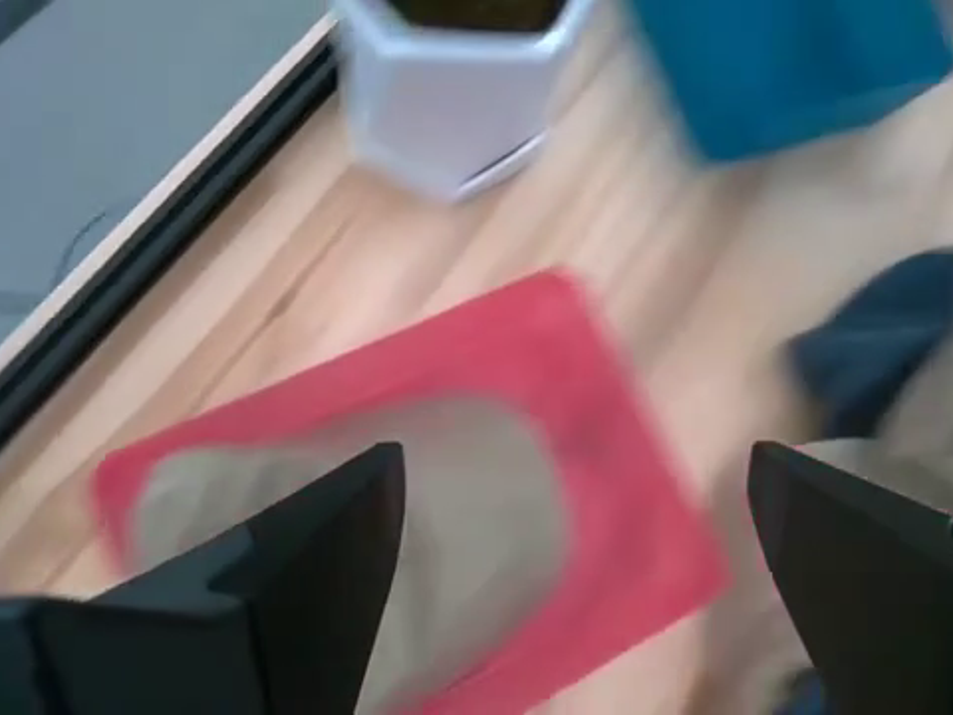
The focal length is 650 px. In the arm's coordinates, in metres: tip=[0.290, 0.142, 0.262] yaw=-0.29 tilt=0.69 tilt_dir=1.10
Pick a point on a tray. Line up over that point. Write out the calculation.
Tray: pixel (539, 378)
Where the gripper would land: (486, 543)
Offset right in the picture ≈ 0.036 m
Offset up in the picture ≈ 0.100 m
Picture right, in the arm's axes = (cos(yaw), sin(yaw)) = (cos(-0.29), sin(-0.29)) = (0.958, -0.286)
Picture up, in the arm's axes = (-sin(yaw), cos(yaw)) = (0.286, 0.958)
Move = offset right × picture right + offset up × picture up = 0.036 × (0.958, -0.286) + 0.100 × (0.286, 0.958) = (0.063, 0.086) m
New position = tip + move = (0.290, 0.142) + (0.063, 0.086) = (0.353, 0.228) m
Distance to move = √(0.063² + 0.086²) = 0.107 m
Lined up before the move (within 0.02 m)? 0.107 ≥ 0.02, so no
